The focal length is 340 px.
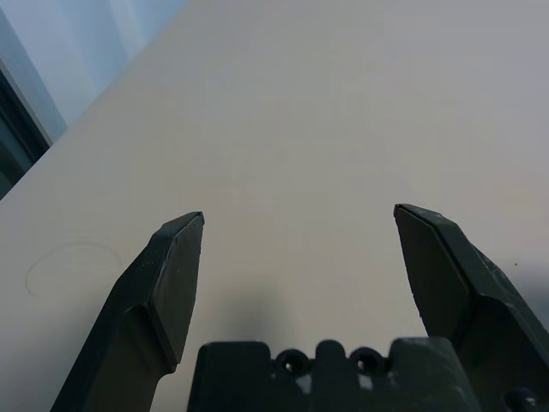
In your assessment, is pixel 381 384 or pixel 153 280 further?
pixel 153 280

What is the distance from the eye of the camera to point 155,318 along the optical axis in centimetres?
7.9

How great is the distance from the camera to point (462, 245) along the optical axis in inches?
3.45

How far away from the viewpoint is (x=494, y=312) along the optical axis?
0.241 ft

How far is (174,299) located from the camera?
0.090 m

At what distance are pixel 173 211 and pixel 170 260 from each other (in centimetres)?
16.5

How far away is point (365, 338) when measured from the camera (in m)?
0.174

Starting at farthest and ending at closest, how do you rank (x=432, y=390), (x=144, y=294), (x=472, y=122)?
(x=472, y=122)
(x=144, y=294)
(x=432, y=390)

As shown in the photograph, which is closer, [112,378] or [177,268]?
[112,378]

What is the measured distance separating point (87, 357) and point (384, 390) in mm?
56

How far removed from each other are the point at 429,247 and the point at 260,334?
11.3 centimetres

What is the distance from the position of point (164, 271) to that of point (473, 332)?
76 millimetres

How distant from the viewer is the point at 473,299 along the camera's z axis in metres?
0.076

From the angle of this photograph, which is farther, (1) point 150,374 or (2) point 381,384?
(1) point 150,374

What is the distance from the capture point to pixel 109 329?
0.071 metres

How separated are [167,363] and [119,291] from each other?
0.024 meters

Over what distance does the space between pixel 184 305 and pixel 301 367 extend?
4.7 cm

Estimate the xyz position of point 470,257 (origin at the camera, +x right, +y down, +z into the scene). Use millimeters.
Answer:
(49, 12, 84)

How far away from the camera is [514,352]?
69 millimetres

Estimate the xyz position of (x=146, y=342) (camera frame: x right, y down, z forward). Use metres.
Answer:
(-0.031, 0.032, 0.081)

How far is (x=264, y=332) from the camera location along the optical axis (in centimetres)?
18.0

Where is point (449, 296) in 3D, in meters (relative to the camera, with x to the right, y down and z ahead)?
(0.044, 0.022, 0.085)

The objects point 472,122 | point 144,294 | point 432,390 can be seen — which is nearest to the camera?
point 432,390
